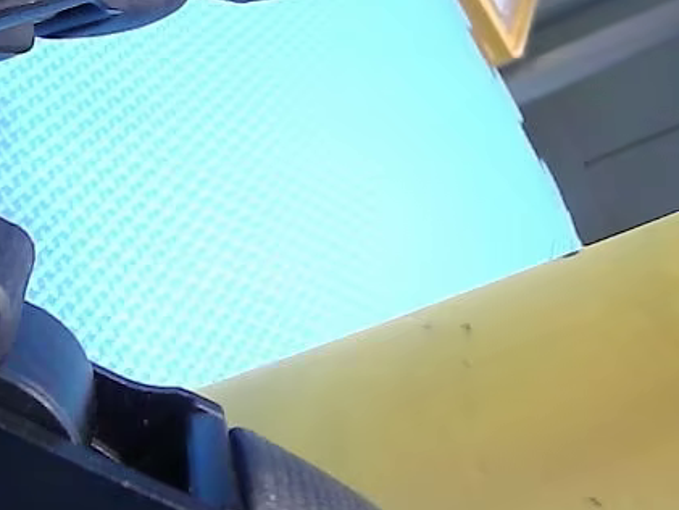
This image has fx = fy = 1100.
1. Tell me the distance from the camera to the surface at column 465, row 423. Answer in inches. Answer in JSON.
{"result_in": 6.6}
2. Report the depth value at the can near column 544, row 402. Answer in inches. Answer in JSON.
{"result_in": 6.3}
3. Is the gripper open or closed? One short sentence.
The gripper looks open, with its dark parts apart at the left side of the view.
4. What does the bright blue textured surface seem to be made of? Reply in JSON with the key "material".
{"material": "woven fabric or mesh"}
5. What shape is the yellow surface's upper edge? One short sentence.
It is a straight, slanted line.
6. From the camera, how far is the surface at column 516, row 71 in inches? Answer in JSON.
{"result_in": 66.1}
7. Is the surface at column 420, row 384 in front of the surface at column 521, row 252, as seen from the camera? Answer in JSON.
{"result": true}
